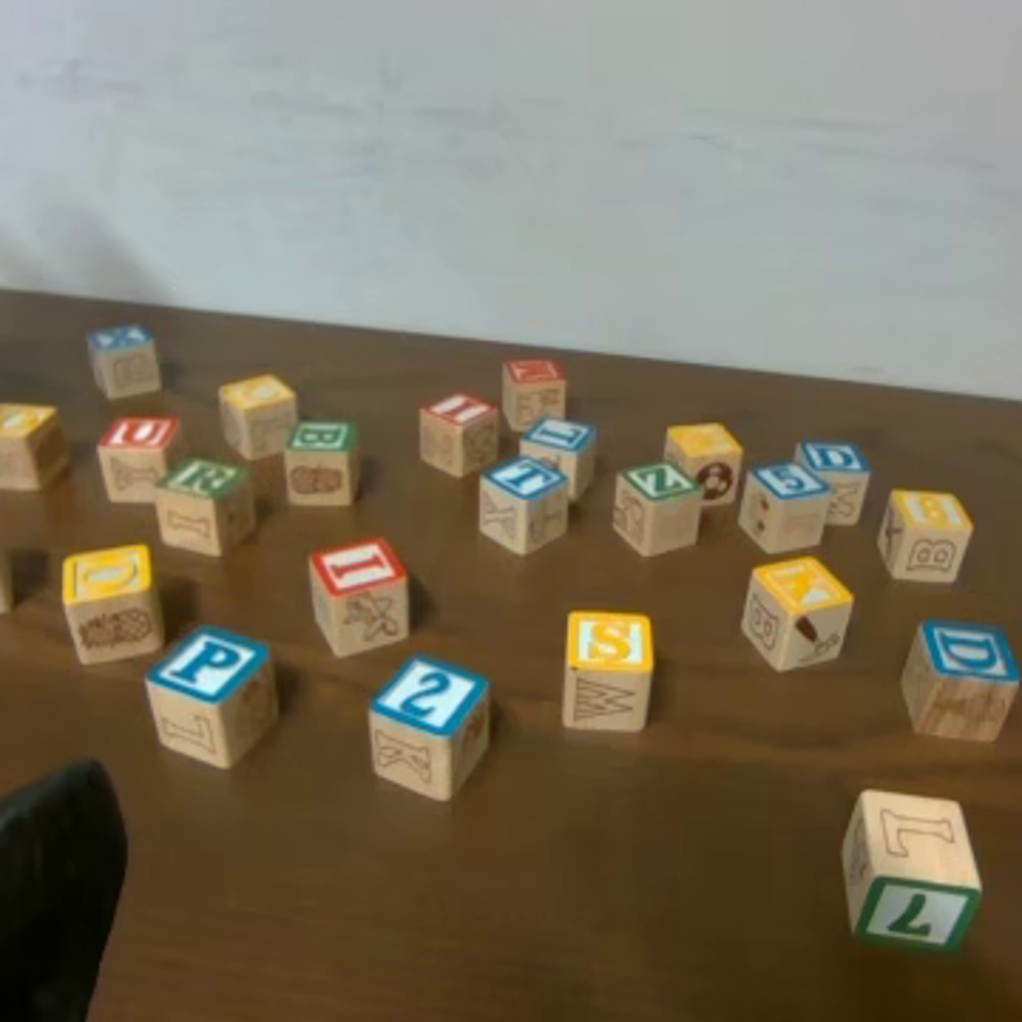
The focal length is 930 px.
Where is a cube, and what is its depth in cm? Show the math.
Position in the image: (907, 853)
Endpoints: (903, 946), (920, 800)
Size in the image = √((920 - 903)² + (946 - 800)²) = 147 px
Real size ≈ 4.1 cm
Depth = focal length × real size / size in the image = 930 × 4.1 / 147 = 25.9 cm
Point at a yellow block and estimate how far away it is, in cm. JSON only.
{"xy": [106, 572], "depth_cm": 34.1}
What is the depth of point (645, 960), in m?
0.258
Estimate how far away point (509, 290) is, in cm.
60.8
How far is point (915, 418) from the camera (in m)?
0.564
